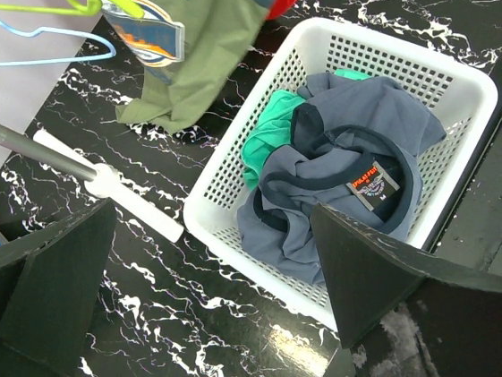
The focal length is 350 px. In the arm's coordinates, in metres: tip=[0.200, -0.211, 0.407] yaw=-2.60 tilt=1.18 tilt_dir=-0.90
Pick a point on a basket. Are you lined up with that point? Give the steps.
Basket: at (459, 92)
Spot straight below the gripper: (283, 251)
Gap right in the image: about 0.221 m
Gap up in the image: about 0.188 m
Image right, in the arm's axes = (cos(yaw), sin(yaw)) = (cos(-2.60), sin(-2.60)) = (-0.857, -0.516)
Image up, in the arm's axes = (-sin(yaw), cos(yaw)) = (0.516, -0.857)
Move = gap right * image right + gap up * image up = 0.221 * (-0.857, -0.516) + 0.188 * (0.516, -0.857) = (-0.092, -0.275) m
Goal = tip + move = (0.200, -0.211) + (-0.092, -0.275) = (0.108, -0.486) m
Distance to move = sqrt((-0.092)^2 + (-0.275)^2) = 0.290 m
Lined up (within 0.02 m)? 0.290 >= 0.02, so no
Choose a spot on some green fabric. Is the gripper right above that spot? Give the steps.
Green fabric: at (270, 134)
Spot straight below the gripper: (283, 251)
Gap right in the image: about -0.014 m
Gap up in the image: about 0.160 m
Image right, in the arm's axes = (cos(yaw), sin(yaw)) = (cos(-2.60), sin(-2.60)) = (-0.857, -0.516)
Image up, in the arm's axes = (-sin(yaw), cos(yaw)) = (0.516, -0.857)
Move = gap right * image right + gap up * image up = -0.014 * (-0.857, -0.516) + 0.160 * (0.516, -0.857) = (0.095, -0.130) m
Goal = tip + move = (0.200, -0.211) + (0.095, -0.130) = (0.295, -0.341) m
Distance to move = sqrt(0.095^2 + (-0.130)^2) = 0.161 m
Lined up (within 0.02 m)? 0.161 >= 0.02, so no
